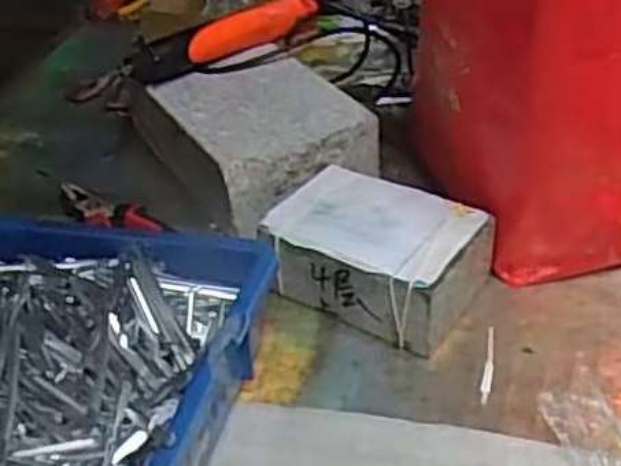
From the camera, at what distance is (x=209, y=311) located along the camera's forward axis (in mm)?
574

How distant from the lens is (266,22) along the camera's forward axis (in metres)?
0.796

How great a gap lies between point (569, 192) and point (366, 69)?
0.374 m

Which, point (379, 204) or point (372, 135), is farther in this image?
point (372, 135)

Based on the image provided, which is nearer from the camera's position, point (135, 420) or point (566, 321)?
point (135, 420)

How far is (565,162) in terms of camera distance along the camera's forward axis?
1.946ft

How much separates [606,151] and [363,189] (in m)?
0.170

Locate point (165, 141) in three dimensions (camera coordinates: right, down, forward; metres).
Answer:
(-0.127, -0.079, 0.763)

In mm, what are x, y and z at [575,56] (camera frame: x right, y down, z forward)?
(163, -108, 541)

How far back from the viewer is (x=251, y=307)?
53.8 centimetres

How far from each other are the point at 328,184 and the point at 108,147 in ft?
0.911

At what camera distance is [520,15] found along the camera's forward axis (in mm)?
533

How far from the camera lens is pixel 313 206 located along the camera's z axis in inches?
24.92

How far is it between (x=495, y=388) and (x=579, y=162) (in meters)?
0.162

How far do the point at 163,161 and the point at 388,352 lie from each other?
301 mm

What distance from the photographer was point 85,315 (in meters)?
0.535

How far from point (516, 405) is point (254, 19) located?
1.381 feet

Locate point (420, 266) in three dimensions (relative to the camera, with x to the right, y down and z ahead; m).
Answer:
(0.072, 0.022, 0.578)

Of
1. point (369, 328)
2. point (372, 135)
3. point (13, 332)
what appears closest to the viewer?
point (13, 332)

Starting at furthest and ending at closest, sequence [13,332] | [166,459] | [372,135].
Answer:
[372,135] > [13,332] > [166,459]

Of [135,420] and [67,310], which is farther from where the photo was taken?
[67,310]

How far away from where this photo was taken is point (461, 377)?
57.9 cm

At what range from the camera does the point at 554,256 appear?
638mm
